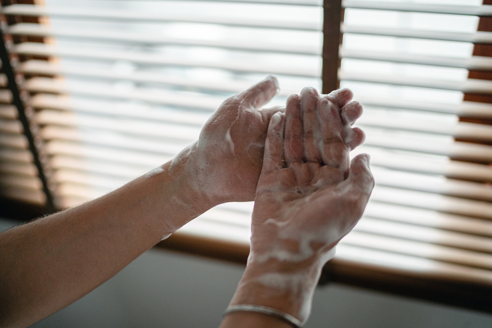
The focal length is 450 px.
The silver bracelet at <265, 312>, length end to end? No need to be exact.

0.06m.

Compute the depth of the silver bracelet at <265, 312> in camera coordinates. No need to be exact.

About 0.37m from the camera.

